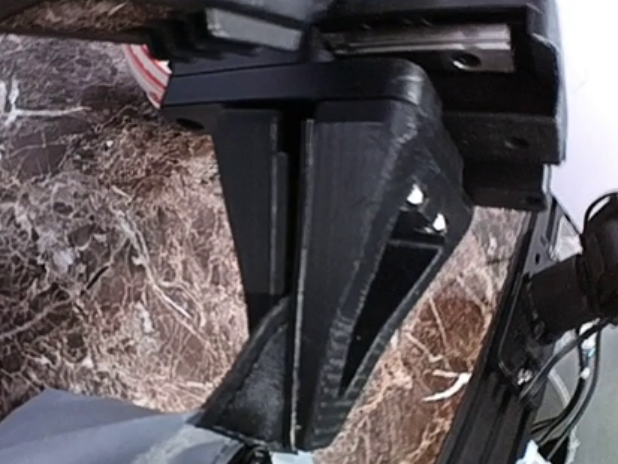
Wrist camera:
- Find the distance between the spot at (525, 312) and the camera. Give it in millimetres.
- 424 mm
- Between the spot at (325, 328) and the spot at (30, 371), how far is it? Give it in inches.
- 6.3 in
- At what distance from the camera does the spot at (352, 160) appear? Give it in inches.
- 3.9 in
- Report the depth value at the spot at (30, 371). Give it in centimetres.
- 19.7 cm
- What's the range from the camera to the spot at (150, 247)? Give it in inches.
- 10.2 in
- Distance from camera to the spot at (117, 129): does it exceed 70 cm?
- Nope
